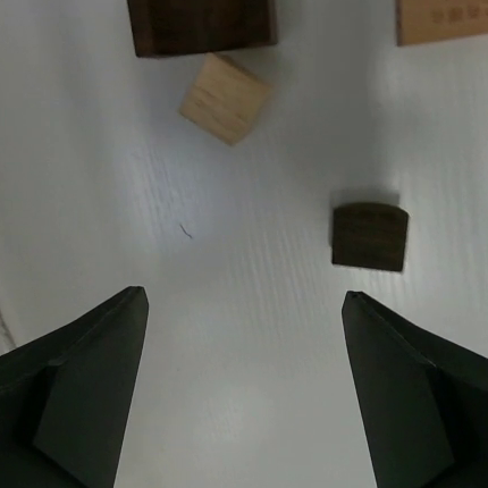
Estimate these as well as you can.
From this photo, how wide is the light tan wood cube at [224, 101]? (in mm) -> About 30 millimeters across.
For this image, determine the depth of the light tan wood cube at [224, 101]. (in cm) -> Close to 19.3 centimeters.
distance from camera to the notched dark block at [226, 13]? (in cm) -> Estimated at 19.2 centimeters.
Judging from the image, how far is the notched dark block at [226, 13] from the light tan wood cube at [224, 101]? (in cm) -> About 3.8 centimeters, straight-line.
